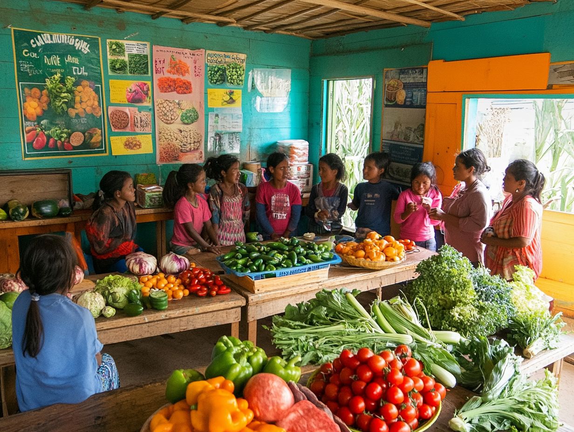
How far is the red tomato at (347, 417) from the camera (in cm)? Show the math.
Edge pixels: (339, 408), (354, 424)
True span: about 9.0 cm
Span in pixels = sqrt((354 - 339)^2 + (424 - 408)^2) = 22 px
Focal length: about 480 px
Distance from the camera = focal length * true span / span in pixels = 480 * 9.0 / 22 = 196.4 cm
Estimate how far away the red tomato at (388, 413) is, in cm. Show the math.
Edge pixels: (389, 402), (389, 423)
True span: about 8.5 cm
Span in pixels = 423 - 402 = 21 px
Distance from the camera = focal length * true span / span in pixels = 480 * 8.5 / 21 = 194.3 cm
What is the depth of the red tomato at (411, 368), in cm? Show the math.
Edge pixels: (405, 362), (419, 374)
True span: about 8.1 cm
Span in pixels = sqrt((419 - 405)^2 + (374 - 362)^2) = 18 px
Distance from the camera = focal length * true span / span in pixels = 480 * 8.1 / 18 = 216.0 cm
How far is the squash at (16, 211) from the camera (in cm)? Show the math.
Edge pixels: (4, 208), (28, 208)
True span: about 26.5 cm
Span in pixels = 28 - 4 = 24 px
Distance from the camera = focal length * true span / span in pixels = 480 * 26.5 / 24 = 530.0 cm
